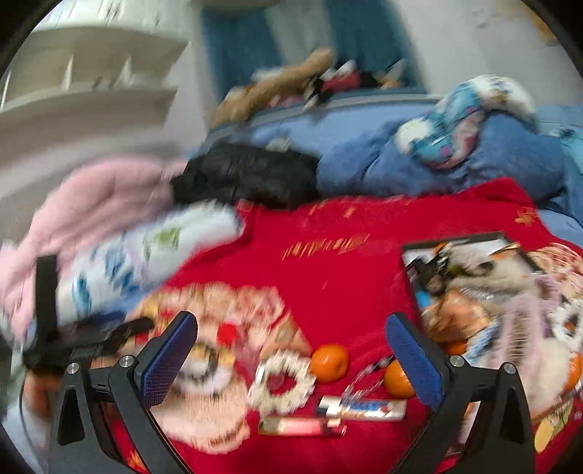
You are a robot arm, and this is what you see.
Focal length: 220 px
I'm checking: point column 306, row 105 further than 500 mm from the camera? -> yes
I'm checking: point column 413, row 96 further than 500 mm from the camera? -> yes
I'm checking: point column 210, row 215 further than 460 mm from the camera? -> yes
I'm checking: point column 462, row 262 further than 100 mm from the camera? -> yes
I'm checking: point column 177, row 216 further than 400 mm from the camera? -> yes
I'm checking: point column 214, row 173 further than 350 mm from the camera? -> yes
